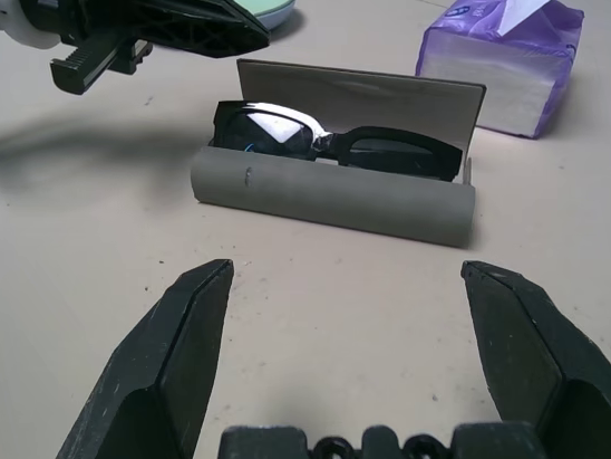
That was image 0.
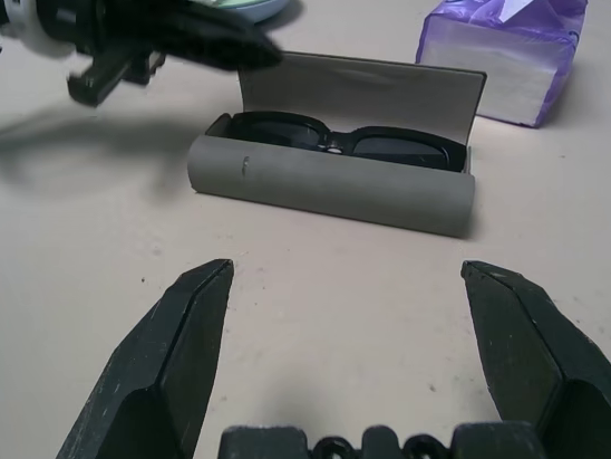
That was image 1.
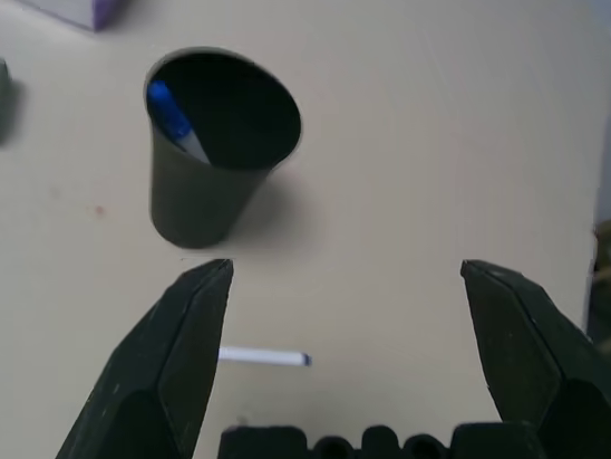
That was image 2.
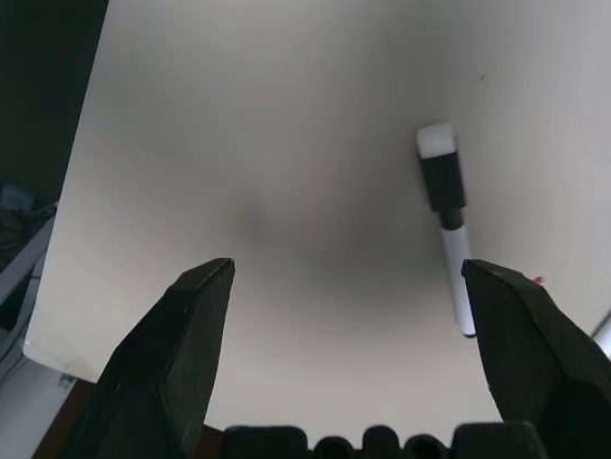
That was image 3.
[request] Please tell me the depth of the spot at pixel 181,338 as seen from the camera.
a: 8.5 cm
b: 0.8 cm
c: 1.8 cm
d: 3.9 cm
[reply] a
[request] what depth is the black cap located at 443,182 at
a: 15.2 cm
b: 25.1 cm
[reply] a
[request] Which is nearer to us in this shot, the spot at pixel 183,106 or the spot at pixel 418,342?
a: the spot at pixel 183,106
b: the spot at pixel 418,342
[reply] a
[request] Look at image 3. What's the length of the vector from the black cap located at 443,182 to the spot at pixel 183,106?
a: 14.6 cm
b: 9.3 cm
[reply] b
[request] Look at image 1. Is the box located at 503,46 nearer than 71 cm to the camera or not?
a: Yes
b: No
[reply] a
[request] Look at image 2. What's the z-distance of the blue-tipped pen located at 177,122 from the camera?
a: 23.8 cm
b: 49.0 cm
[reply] a
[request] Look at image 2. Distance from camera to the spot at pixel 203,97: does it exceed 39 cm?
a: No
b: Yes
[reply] a
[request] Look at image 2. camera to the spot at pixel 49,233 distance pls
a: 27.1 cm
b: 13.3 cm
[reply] a
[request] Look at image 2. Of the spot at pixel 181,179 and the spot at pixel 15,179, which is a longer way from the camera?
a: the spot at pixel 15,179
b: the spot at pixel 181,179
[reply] a
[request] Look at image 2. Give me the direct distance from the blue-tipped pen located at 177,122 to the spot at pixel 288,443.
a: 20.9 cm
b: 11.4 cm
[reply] a
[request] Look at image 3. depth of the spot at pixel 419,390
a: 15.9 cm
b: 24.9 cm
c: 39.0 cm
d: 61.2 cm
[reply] b
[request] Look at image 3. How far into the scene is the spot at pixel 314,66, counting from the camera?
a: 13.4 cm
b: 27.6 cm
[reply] a
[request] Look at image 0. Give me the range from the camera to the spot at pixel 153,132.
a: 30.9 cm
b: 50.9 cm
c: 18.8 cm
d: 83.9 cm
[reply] a
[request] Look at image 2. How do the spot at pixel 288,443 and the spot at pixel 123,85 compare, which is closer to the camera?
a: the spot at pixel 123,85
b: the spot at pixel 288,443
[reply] b
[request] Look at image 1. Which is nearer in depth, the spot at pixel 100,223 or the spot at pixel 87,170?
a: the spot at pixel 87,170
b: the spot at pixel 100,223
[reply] b
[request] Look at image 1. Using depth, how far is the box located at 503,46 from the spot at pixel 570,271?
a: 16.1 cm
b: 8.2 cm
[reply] a
